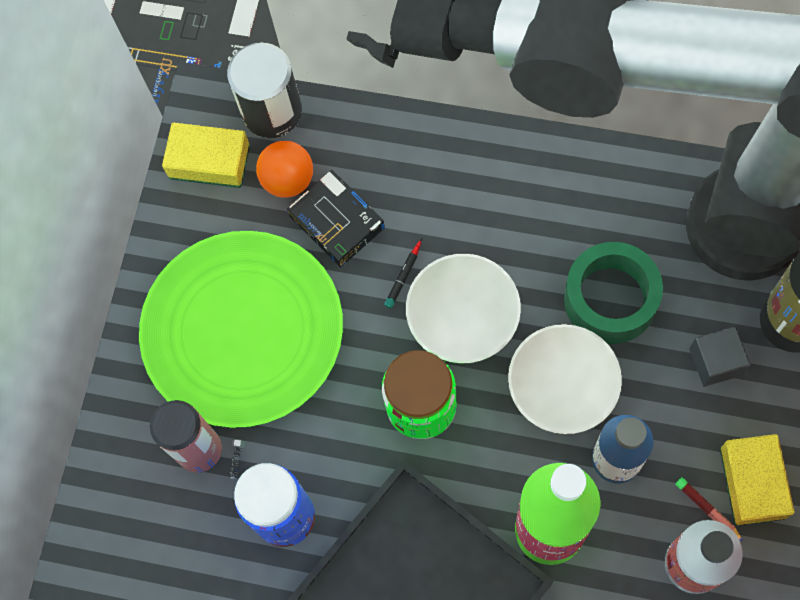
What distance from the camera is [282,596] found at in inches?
56.89

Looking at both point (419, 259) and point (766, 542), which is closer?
point (766, 542)

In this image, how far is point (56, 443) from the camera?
166.6 centimetres

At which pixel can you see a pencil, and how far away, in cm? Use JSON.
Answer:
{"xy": [704, 504], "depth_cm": 144.2}

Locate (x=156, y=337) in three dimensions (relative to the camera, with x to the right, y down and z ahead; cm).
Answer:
(-28.1, 4.3, 153.0)

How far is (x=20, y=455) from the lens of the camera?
1553 millimetres

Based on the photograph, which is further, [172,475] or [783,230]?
[172,475]

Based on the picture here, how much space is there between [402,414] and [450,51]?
0.382 metres

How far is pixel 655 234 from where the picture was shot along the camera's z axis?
1551mm

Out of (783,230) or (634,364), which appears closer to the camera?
(783,230)

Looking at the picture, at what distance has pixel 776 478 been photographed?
1.416m

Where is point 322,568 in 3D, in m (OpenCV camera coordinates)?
(-0.084, 0.291, 1.439)

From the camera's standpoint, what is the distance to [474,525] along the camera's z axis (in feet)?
4.736

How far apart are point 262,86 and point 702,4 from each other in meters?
0.688

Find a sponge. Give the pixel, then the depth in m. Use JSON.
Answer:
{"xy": [206, 155], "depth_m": 1.569}

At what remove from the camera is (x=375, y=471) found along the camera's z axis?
1.482 metres

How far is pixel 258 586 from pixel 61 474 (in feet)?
1.277

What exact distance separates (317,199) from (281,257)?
80 mm

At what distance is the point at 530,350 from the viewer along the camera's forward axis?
4.899ft
